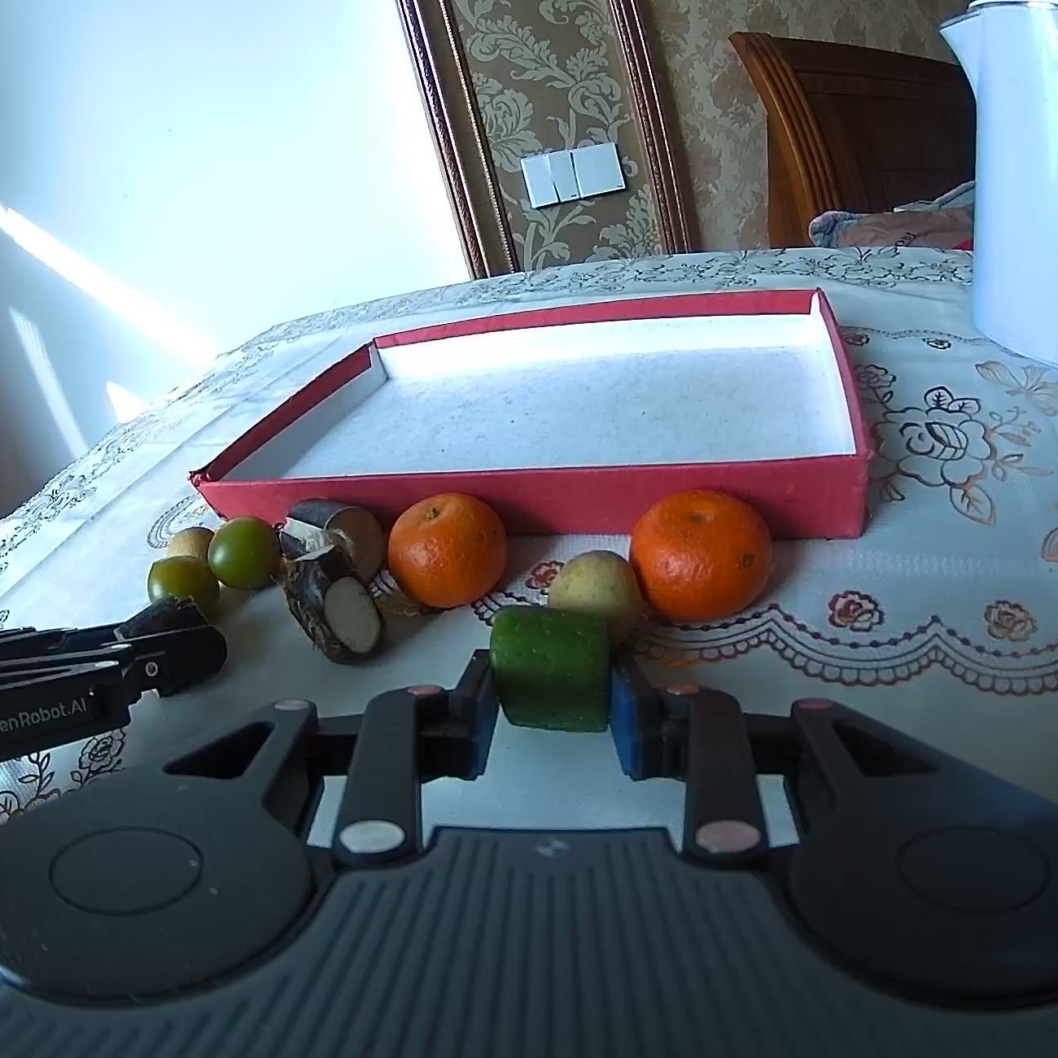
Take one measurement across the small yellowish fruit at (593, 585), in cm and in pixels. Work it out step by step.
Real size ≈ 2.9 cm
Edges: (563, 567), (646, 618)
Size in the image = √((646 - 563)² + (618 - 567)²) = 97 px
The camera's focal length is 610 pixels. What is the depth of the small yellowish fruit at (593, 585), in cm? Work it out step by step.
Depth = focal length · real size / size in the image = 610 · 2.9 / 97 = 18.2 cm
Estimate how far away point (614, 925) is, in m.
0.044
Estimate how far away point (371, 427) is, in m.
0.371
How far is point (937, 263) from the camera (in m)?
0.446
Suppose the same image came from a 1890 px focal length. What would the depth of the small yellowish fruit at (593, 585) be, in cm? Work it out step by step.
Depth = focal length · real size / size in the image = 1890 · 2.9 / 97 = 56.5 cm
